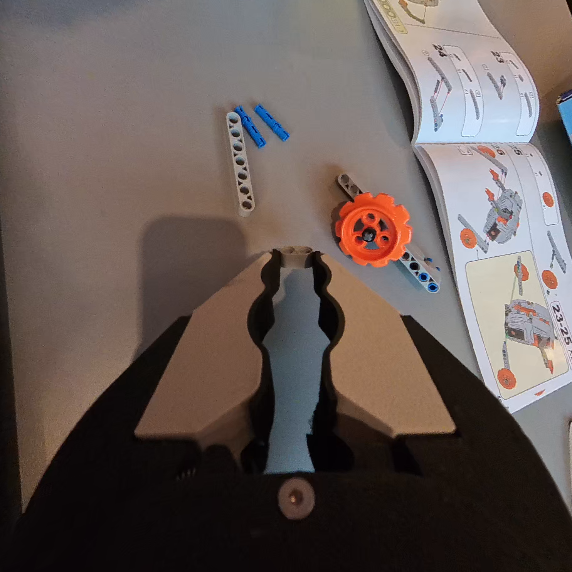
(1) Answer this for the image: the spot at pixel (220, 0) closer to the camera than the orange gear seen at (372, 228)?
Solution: No.
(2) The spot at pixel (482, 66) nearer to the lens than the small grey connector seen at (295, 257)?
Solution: No.
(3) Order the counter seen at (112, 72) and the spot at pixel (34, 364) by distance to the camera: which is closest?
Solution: The spot at pixel (34, 364).
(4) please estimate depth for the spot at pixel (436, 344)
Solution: 0.083 metres.
